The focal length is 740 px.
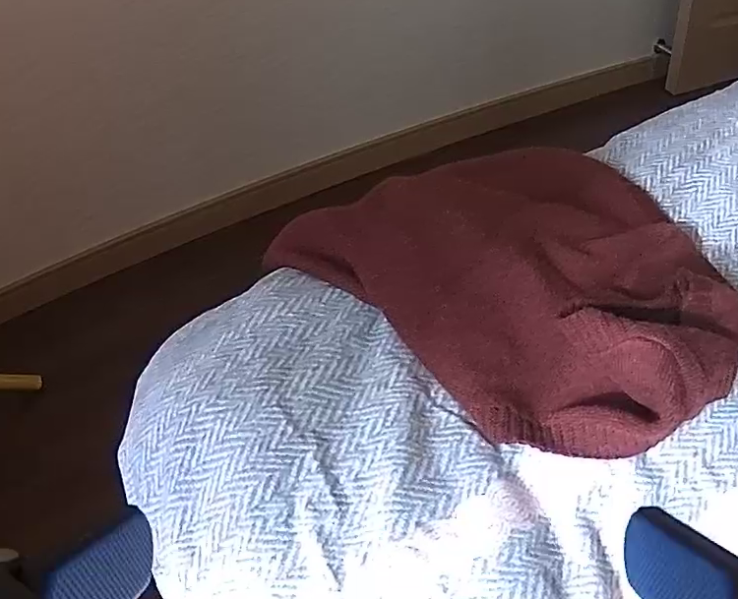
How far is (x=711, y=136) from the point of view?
72.8 cm

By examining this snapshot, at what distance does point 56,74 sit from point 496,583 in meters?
1.15

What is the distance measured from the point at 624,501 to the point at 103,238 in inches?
49.44

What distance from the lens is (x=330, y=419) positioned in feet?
1.62

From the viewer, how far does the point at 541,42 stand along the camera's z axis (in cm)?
167.9

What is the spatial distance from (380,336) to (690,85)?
174.0cm

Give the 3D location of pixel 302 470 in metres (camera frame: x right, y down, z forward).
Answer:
(-0.043, 0.111, 0.464)

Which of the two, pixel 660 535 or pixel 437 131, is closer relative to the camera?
pixel 660 535

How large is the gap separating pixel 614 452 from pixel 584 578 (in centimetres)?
9.4

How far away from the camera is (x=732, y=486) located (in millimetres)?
447

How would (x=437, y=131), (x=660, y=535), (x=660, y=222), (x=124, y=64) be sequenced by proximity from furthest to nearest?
(x=437, y=131) → (x=124, y=64) → (x=660, y=222) → (x=660, y=535)

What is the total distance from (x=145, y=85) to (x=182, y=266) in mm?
399

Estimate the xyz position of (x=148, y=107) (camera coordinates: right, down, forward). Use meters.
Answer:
(-0.418, -0.366, 1.311)

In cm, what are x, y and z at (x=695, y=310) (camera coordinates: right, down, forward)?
(24.9, 0.6, 52.1)

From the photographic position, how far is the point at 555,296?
1.729 ft

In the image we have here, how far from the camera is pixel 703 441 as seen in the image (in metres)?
0.47

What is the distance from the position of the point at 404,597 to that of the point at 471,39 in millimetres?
1422

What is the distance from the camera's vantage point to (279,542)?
1.421ft

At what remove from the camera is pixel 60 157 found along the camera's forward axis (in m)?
1.28

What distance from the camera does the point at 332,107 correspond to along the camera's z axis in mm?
1522

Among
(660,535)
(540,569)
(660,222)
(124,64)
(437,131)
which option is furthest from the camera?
(437,131)

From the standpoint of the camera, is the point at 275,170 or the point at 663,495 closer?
the point at 663,495

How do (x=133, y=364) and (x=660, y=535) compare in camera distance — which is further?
(x=133, y=364)
